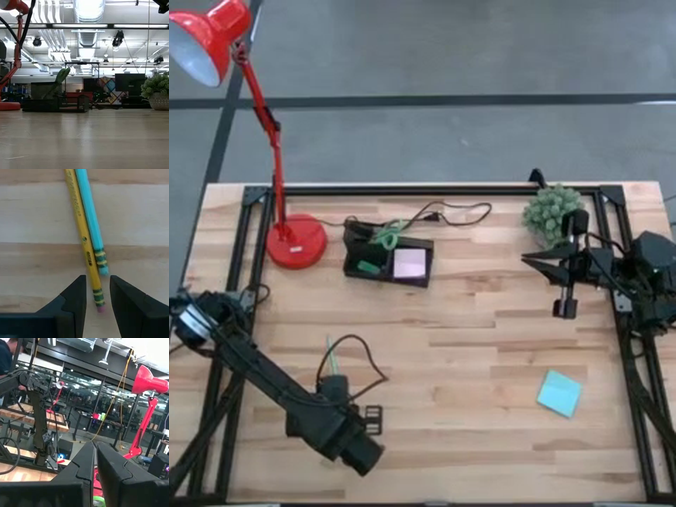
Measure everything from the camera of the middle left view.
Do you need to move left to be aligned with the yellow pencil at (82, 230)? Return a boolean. True
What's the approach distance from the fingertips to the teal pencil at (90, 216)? Around 0.015m
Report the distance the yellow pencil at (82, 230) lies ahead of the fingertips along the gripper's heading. Around 0.015m
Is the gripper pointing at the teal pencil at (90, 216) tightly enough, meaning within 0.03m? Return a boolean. False
